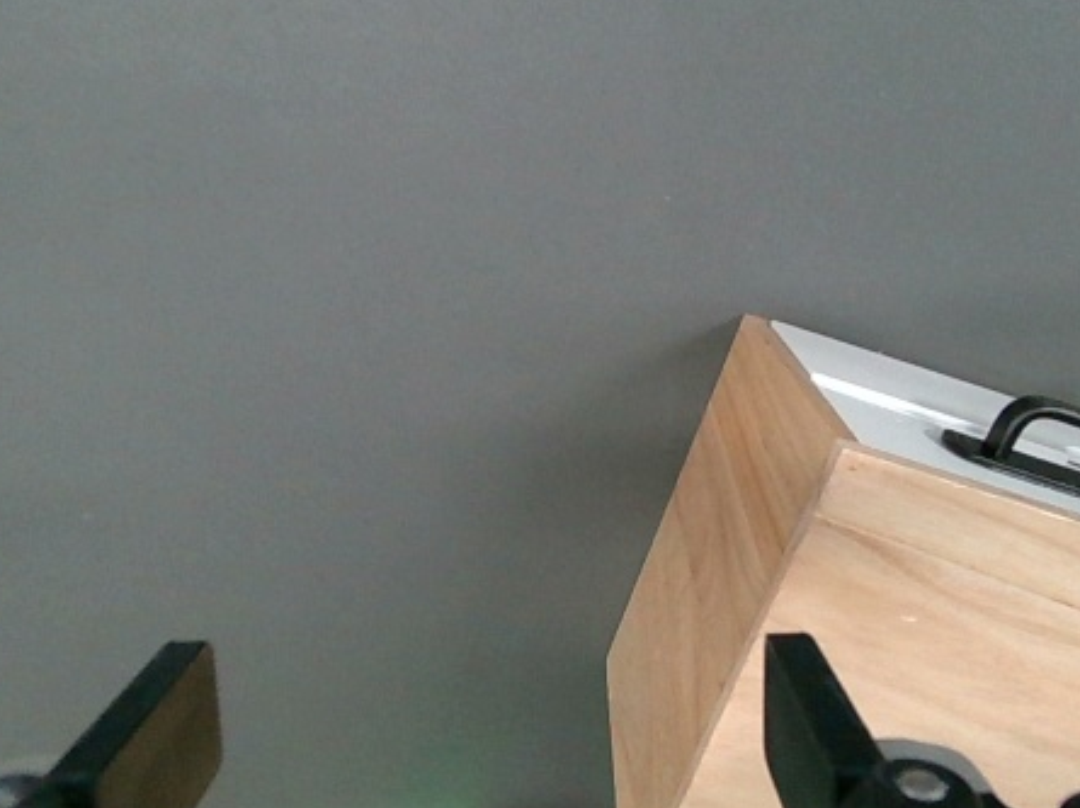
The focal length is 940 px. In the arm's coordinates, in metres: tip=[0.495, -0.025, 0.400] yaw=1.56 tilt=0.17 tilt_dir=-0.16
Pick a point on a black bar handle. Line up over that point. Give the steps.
Black bar handle: pixel (1022, 411)
Where the gripper would land: (551, 276)
Offset right in the picture: about 0.211 m
Offset up in the picture: about -0.036 m
Picture right, in the arm's axes = (cos(yaw), sin(yaw)) = (cos(1.56), sin(1.56)) = (0.011, 1.000)
Picture up, in the arm's axes = (-sin(yaw), cos(yaw)) = (-1.000, 0.011)
Move = offset right * picture right + offset up * picture up = 0.211 * (0.011, 1.000) + (-0.036) * (-1.000, 0.011) = (0.038, 0.211) m
Target = tip + move = (0.495, -0.025) + (0.038, 0.211) = (0.533, 0.186) m
Distance to move = sqrt(0.038^2 + 0.211^2) = 0.214 m
Lined up already (within 0.02 m)? 0.214 >= 0.02, so no
